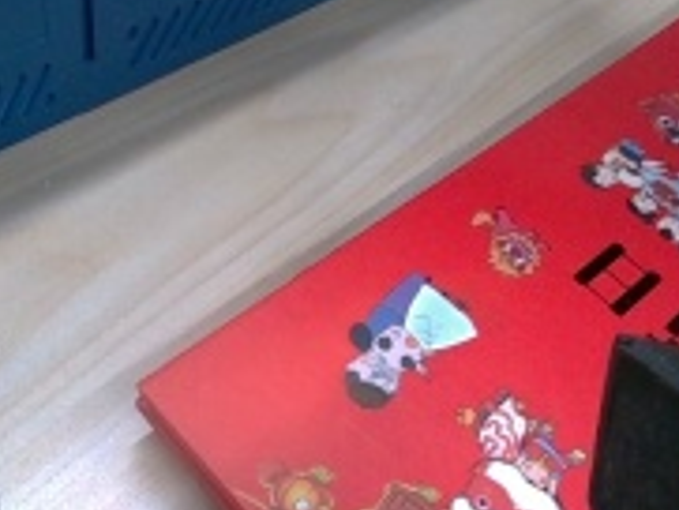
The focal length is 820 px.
From where the picture was taken, pixel 95,99 is about 20.4 centimeters away.
From where the picture was taken, pixel 110,95 is about 20.7 centimeters away.
From where the picture was taken, pixel 189,189 is about 19.9 centimeters away.
From where the picture was taken, pixel 219,373 is about 14.6 centimeters away.
From where the picture was taken, pixel 365,129 is about 22.4 centimeters away.
From where the picture was taken, pixel 542,384 is about 15.6 centimeters away.
